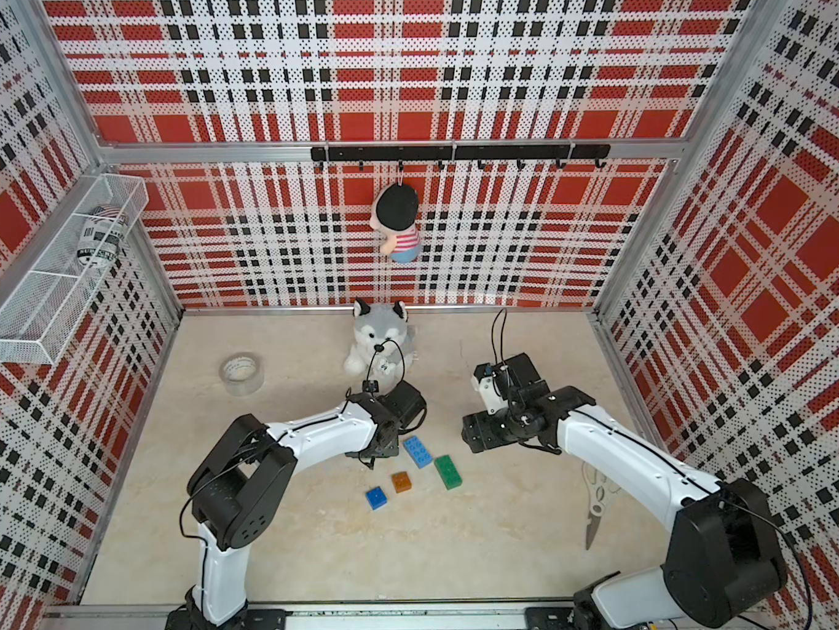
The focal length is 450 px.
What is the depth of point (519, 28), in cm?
76.6
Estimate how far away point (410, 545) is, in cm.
85.0
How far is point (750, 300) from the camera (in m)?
0.795
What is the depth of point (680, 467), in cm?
48.9
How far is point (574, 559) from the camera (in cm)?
83.3
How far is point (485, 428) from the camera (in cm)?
78.1
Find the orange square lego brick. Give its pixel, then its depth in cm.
(401, 482), 91.0 cm
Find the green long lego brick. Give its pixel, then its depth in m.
(445, 466), 0.939 m
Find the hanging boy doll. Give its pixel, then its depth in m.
(394, 213), 0.949 m
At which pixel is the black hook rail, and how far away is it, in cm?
(399, 153), 90.0 cm
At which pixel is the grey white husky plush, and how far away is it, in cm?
(382, 349), 94.8 cm
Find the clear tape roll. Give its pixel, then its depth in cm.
(243, 374), 109.3 cm
